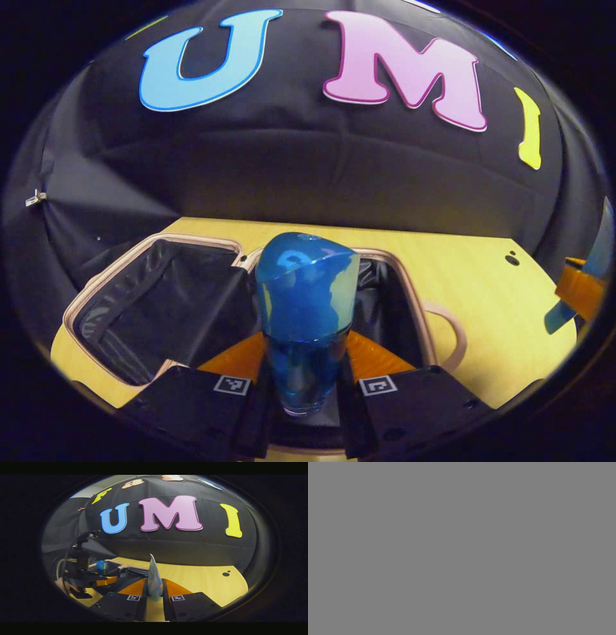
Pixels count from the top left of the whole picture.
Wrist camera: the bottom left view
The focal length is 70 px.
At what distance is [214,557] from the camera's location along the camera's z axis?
0.37 metres

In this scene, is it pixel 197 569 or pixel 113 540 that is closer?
pixel 197 569

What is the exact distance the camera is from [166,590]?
0.09 m

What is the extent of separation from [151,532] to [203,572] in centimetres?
43.5

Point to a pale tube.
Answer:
(154, 580)

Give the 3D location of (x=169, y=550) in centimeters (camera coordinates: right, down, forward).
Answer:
(10.3, -2.6, 47.0)

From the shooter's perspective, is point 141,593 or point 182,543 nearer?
point 141,593

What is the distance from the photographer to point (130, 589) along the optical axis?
0.298ft

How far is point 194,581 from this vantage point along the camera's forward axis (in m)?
0.30

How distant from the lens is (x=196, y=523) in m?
0.31

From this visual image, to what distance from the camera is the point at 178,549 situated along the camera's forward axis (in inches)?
17.51

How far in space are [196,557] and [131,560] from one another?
545 millimetres

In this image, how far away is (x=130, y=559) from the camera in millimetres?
679

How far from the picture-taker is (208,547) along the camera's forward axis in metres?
0.36

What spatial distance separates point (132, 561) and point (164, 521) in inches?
18.37

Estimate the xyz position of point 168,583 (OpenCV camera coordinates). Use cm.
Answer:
(2.5, 5.8, 11.6)

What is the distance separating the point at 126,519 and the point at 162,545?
0.34 metres

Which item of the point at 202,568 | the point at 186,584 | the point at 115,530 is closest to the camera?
the point at 186,584
